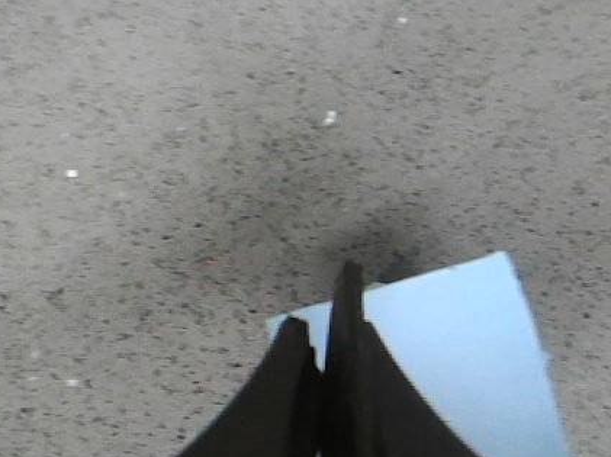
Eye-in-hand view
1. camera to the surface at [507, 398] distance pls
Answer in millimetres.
about 163 mm
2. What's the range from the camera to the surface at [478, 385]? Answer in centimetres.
about 16.4 cm
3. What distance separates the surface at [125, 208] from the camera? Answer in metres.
about 0.290 m
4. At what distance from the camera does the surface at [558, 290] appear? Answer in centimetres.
about 28.3 cm
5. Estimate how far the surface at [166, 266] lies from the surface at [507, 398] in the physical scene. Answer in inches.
about 6.4 in
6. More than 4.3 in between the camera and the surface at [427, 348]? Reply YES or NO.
YES
